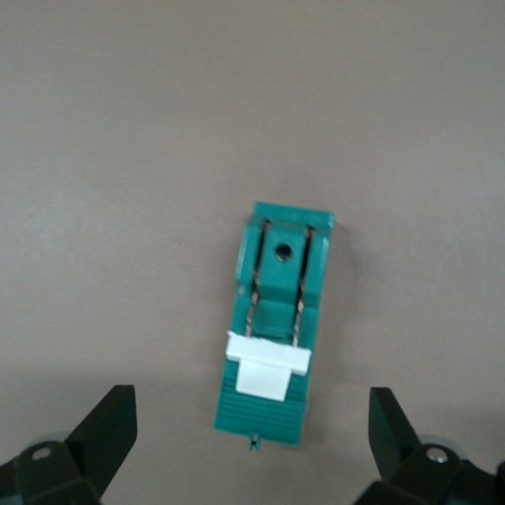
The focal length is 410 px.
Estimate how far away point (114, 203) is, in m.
0.253
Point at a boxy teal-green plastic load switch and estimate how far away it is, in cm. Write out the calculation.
Location: (285, 246)
Opposite edges: (255, 447), (290, 207)
Span in the image = √((290 − 255)² + (447 − 207)²) = 243 px
True span ≈ 12.3 cm
Depth = focal length × true span ÷ span in the image = 410 × 12.3 ÷ 243 = 20.8 cm
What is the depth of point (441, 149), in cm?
24.4
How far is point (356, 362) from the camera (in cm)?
22.8
